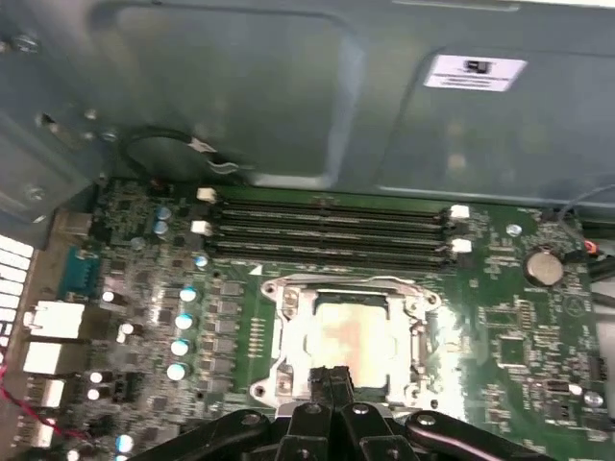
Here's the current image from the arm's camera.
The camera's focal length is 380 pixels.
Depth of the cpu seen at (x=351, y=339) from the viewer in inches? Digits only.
8.1
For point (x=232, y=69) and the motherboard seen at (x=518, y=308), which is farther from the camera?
motherboard seen at (x=518, y=308)
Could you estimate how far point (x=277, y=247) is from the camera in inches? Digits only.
9.0
